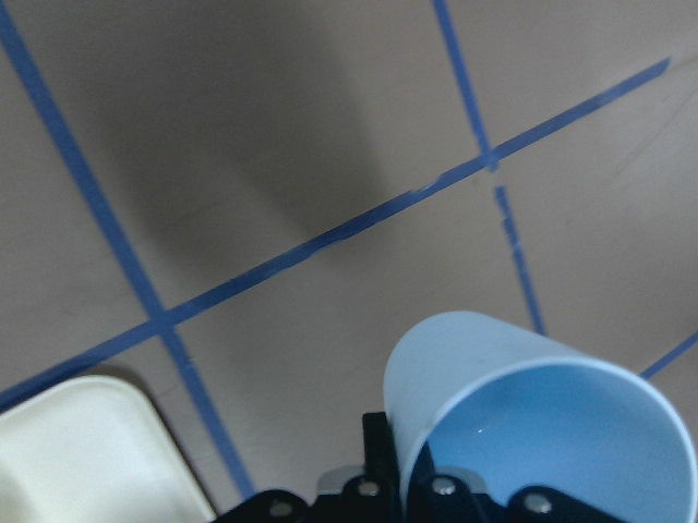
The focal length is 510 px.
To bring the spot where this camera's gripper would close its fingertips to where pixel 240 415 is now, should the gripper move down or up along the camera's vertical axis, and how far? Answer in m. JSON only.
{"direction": "down", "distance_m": 0.039}

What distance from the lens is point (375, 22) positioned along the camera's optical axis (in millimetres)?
319

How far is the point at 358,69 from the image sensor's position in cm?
31.9

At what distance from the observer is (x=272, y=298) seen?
1.046ft

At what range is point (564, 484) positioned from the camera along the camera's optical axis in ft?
0.539

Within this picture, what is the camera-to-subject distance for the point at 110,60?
0.270m

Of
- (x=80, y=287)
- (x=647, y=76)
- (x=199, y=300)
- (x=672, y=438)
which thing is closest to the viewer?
(x=672, y=438)

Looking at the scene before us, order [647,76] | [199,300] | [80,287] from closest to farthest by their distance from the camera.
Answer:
[80,287] → [199,300] → [647,76]

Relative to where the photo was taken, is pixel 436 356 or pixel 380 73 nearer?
pixel 436 356

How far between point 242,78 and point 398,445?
0.236 meters

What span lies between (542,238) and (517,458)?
0.790ft

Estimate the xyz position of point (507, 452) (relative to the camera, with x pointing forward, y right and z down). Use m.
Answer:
(0.187, 0.057, 0.070)

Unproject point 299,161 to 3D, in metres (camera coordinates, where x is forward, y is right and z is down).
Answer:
(0.314, -0.033, -0.063)

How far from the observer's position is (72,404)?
28.2 centimetres

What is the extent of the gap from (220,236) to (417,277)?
0.137 m

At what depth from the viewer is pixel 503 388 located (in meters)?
0.200

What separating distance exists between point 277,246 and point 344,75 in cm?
11.5

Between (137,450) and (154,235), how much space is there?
0.127 metres

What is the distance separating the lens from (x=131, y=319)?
0.953 ft

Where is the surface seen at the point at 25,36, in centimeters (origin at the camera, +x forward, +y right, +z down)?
(25.5, -16.6, -11.6)

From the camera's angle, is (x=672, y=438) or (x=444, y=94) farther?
(x=444, y=94)

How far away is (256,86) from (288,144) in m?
0.038

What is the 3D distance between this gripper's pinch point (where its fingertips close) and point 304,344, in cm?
17.6

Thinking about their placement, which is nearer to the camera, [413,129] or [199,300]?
[199,300]

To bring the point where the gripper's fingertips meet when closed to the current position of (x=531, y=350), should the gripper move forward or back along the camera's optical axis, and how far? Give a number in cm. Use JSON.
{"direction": "back", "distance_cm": 2.2}

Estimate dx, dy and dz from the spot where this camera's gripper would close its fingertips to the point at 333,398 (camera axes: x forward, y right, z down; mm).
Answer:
(183, -25, 34)

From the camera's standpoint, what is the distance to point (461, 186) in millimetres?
357
